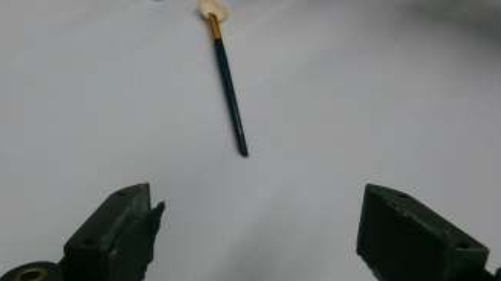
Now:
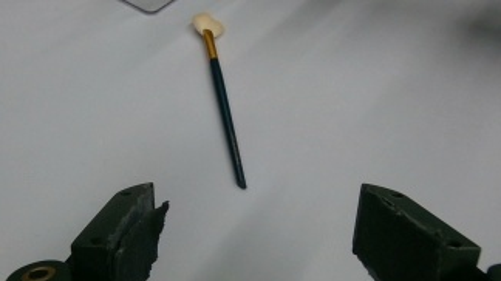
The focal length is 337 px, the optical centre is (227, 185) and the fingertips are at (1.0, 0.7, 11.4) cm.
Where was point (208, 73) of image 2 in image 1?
[212, 53]
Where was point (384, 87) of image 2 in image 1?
[387, 76]
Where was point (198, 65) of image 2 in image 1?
[202, 47]
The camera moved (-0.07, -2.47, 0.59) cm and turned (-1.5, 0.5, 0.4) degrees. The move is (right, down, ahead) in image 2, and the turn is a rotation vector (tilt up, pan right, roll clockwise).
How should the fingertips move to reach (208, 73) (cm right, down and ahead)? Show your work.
In image 1: (212, 53)
Lens distortion: small
Without the rotation = (212, 53) rotated by (1.5, -0.5, -0.4) degrees = (208, 43)
Disparity in y = 43 − 73 = -30 px
Pixels from centre = 43 − 185 = -142 px
Depth = (focal length × move down − pixels from centre × move ahead) ÷ disparity = (337 × (-2.47) − (-142) × 0.59) ÷ (-30) = (-832.39 − (-83.78)) ÷ (-30) = -748.61 ÷ (-30) = 25.0 cm
Right of the camera = (x − centre x) × depth ÷ focal length = (208 − 227) × 25.0 ÷ 337 = -1.4 cm
Down from the camera = (y − centre y) × depth ÷ focal length = (73 − 185) × 25.0 ÷ 337 = -8.3 cm
Offset = (right, down, depth) − fingertips = (-1.4, -8.3, 25.0) − (1.0, 0.7, 11.4) = (-2.4, -9.0, 13.6) cm
Between the fingers? no
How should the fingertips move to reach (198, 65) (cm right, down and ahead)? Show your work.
In image 1: (202, 47)
Lens distortion: small
Without the rotation = (202, 47) rotated by (1.5, -0.5, -0.4) degrees = (198, 37)
Disparity in y = 37 − 65 = -28 px
Pixels from centre = 37 − 185 = -148 px
Depth = (focal length × move down − pixels from centre × move ahead) ÷ disparity = (337 × (-2.47) − (-148) × 0.59) ÷ (-28) = (-832.39 − (-87.32)) ÷ (-28) = -745.07 ÷ (-28) = 26.6 cm
Right of the camera = (x − centre x) × depth ÷ focal length = (198 − 227) × 26.6 ÷ 337 = -2.3 cm
Down from the camera = (y − centre y) × depth ÷ focal length = (65 − 185) × 26.6 ÷ 337 = -9.5 cm
Offset = (right, down, depth) − fingertips = (-2.3, -9.5, 26.6) − (1.0, 0.7, 11.4) = (-3.3, -10.2, 15.2) cm
Between the fingers? no
